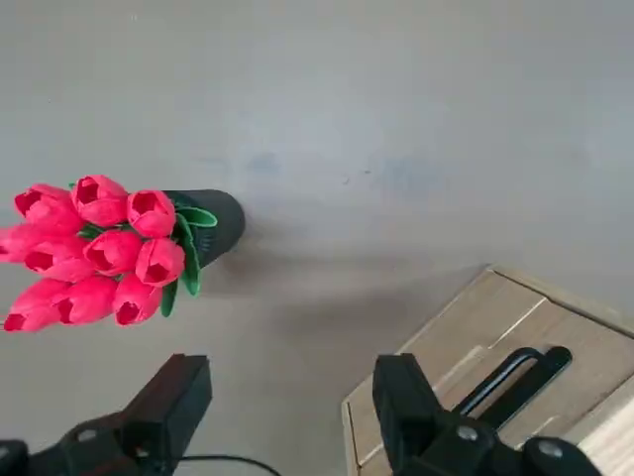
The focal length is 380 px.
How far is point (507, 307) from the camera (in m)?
0.48
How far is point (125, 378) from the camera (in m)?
0.62
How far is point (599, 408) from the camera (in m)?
0.29
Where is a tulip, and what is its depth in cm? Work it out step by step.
Pixel: (100, 198)
Opposite edges: (99, 175), (99, 225)
Apparent size = 225 - 175 = 50 px
True size ≈ 3.4 cm
Distance from the camera = focal length * true size / apparent size = 380 * 3.4 / 50 = 25.8 cm
